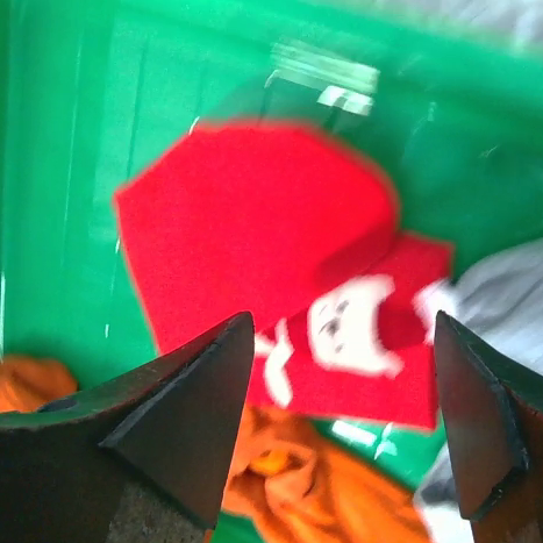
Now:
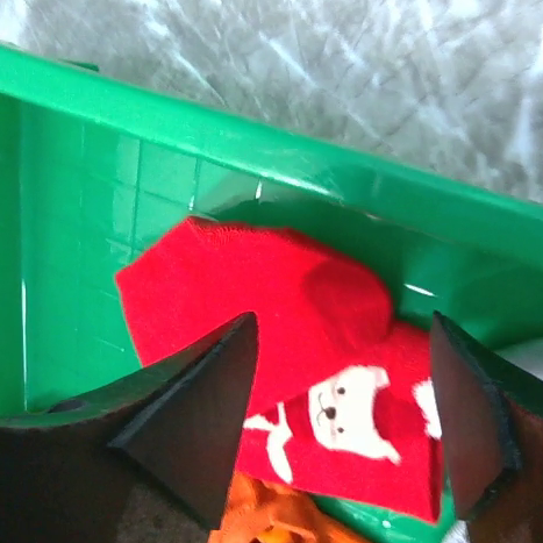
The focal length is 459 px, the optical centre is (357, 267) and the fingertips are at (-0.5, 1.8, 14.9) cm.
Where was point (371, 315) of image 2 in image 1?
[377, 227]
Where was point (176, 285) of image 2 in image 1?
[175, 203]
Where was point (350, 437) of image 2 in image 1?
[349, 355]
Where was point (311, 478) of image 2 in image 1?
[309, 397]
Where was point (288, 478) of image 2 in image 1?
[286, 399]
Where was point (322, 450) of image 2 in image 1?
[321, 367]
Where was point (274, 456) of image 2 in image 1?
[273, 378]
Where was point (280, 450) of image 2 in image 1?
[279, 371]
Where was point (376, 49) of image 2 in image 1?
out of view
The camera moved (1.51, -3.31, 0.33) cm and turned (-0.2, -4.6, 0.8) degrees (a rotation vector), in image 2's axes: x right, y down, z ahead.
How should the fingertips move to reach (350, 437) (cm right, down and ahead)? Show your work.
Same point in image 1: (349, 355)
Lens distortion: small
With the camera's turn undone = (349, 355) rotated by (0.2, 4.6, -0.8) degrees = (387, 353)
Parallax in y = 353 - 437 = -84 px
Pixels from centre = 353 - 267 = 86 px
Depth = (focal length * move down - pixels from centre * move ahead) / parallax = (459 * (-3.31) - 86 * 0.33) / (-84) = (-1519.29 - 28.38) / (-84) = -1547.67 / (-84) = 18.4 cm
Right of the camera = (x - centre x) * depth / focal length = (350 - 357) * 18.4 / 459 = -0.3 cm
Down from the camera = (y - centre y) * depth / focal length = (437 - 267) * 18.4 / 459 = 6.8 cm
Offset = (right, down, depth) - fingertips = (-0.3, 6.8, 18.4) - (-0.5, 1.8, 14.9) = (0.2, 5.0, 3.5) cm
If I closed now, would that point be between the fingertips? no
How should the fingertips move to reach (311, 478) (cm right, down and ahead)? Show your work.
Same point in image 1: (309, 397)
Lens distortion: small
With the camera's turn undone = (309, 397) rotated by (0.2, 4.6, -0.8) degrees = (348, 395)
Parallax in y = 395 - 478 = -83 px
Pixels from centre = 395 - 267 = 128 px
Depth = (focal length * move down - pixels from centre * move ahead) / parallax = (459 * (-3.31) - 128 * 0.33) / (-83) = (-1519.29 - 42.24) / (-83) = -1561.53 / (-83) = 18.8 cm
Right of the camera = (x - centre x) * depth / focal length = (311 - 357) * 18.8 / 459 = -1.9 cm
Down from the camera = (y - centre y) * depth / focal length = (478 - 267) * 18.8 / 459 = 8.6 cm
Offset = (right, down, depth) - fingertips = (-1.9, 8.6, 18.8) - (-0.5, 1.8, 14.9) = (-1.4, 6.8, 3.9) cm
If I closed now, would that point be between the fingertips? no
